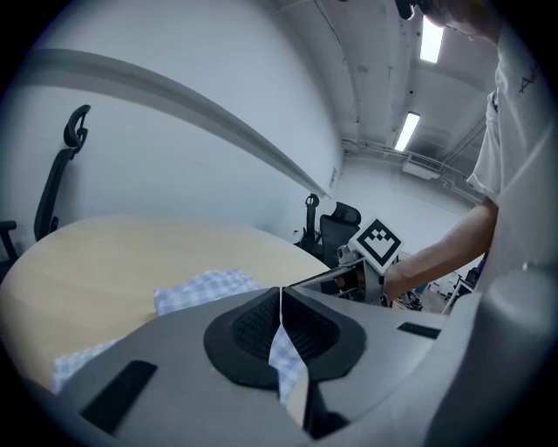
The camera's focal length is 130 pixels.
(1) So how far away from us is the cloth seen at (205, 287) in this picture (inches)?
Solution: Around 9.4 in.
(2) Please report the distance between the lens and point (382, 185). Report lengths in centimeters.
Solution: Around 327.4 cm.
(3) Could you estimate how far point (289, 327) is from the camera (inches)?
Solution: Around 3.5 in.
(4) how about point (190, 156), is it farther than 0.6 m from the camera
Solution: Yes.
